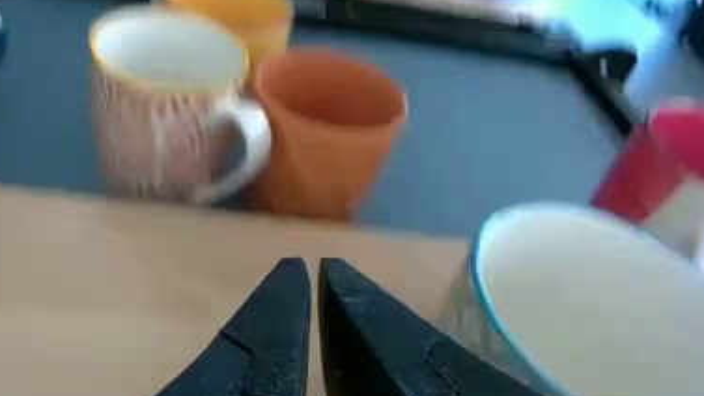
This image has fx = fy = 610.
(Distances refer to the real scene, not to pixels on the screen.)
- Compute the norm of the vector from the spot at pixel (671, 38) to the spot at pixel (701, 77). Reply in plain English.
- It's about 43.2 cm.
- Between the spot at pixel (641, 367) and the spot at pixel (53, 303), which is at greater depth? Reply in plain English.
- The spot at pixel (53, 303) is the more distant one.
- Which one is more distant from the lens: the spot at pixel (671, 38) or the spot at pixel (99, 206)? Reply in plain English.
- The spot at pixel (671, 38), I'd say.
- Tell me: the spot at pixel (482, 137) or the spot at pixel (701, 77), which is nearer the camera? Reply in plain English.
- The spot at pixel (482, 137), it seems.
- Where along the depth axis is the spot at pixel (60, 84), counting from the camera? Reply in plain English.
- Roughly 41.4 cm from the viewpoint.
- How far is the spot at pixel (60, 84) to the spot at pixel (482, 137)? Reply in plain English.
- 33.2 cm
